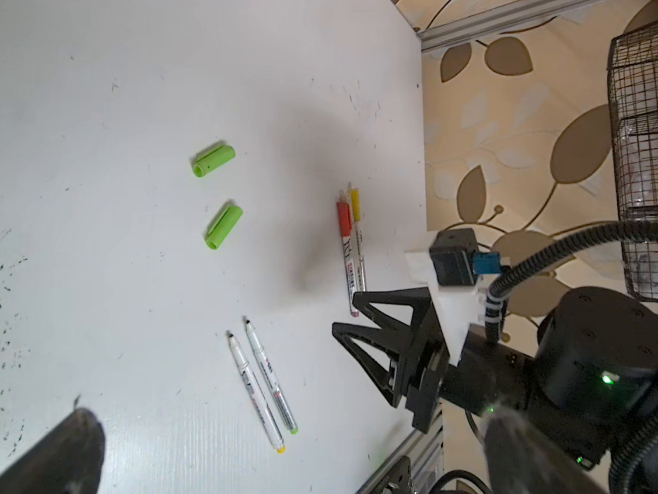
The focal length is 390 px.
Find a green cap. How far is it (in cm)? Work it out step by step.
Pixel: (216, 235)
Endpoints: (208, 245), (236, 206)
Apparent size = √((236 - 208)² + (245 - 206)²) = 48 px
True size ≈ 4.0 cm
Depth = focal length × true size / apparent size = 390 × 4.0 / 48 = 32.5 cm
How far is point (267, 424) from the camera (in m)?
0.355
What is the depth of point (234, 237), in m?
0.338
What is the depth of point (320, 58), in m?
0.477
